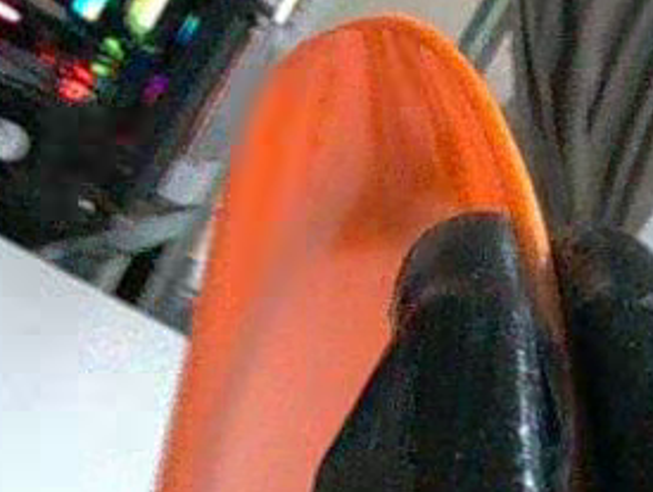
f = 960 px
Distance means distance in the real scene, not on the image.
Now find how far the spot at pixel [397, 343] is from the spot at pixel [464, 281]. Roughly 0.7 cm
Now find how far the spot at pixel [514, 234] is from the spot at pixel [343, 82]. Roughly 10.4 cm
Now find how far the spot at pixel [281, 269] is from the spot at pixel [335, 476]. Roughly 13.1 cm
